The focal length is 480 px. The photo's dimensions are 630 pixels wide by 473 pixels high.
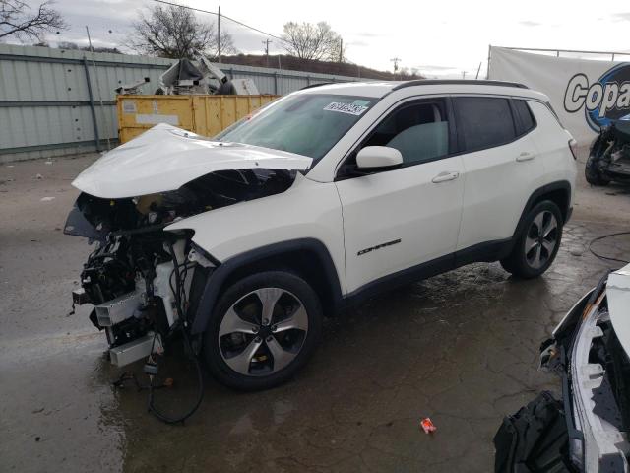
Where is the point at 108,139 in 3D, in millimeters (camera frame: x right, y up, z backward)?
(-6054, 2846, -14117)

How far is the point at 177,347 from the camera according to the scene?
11.9 feet

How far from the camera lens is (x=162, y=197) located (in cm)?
308

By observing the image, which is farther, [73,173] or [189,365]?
[73,173]

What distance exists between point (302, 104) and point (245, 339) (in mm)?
1958

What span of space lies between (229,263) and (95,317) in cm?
116

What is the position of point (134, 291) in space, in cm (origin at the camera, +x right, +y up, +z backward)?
(-117, -35, -311)

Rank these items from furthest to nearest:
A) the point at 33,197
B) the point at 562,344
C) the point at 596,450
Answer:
the point at 33,197
the point at 562,344
the point at 596,450

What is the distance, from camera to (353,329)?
3938 millimetres

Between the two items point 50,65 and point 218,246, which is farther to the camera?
point 50,65

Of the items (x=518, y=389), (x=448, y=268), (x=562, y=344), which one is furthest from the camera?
(x=448, y=268)

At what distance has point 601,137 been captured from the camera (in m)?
9.67

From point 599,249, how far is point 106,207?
5.69 meters

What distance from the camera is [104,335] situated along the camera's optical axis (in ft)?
12.5

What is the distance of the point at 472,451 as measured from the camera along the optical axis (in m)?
2.61

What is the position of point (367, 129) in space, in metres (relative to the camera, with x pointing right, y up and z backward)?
(0.36, 0.74, -3.31)

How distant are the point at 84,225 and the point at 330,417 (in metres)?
1.89

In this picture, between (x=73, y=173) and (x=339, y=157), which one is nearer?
(x=339, y=157)

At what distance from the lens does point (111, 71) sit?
1430 cm

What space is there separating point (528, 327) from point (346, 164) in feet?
7.01

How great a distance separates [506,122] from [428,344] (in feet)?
6.85

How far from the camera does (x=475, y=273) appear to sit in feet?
16.9

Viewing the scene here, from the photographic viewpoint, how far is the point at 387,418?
2.88 metres
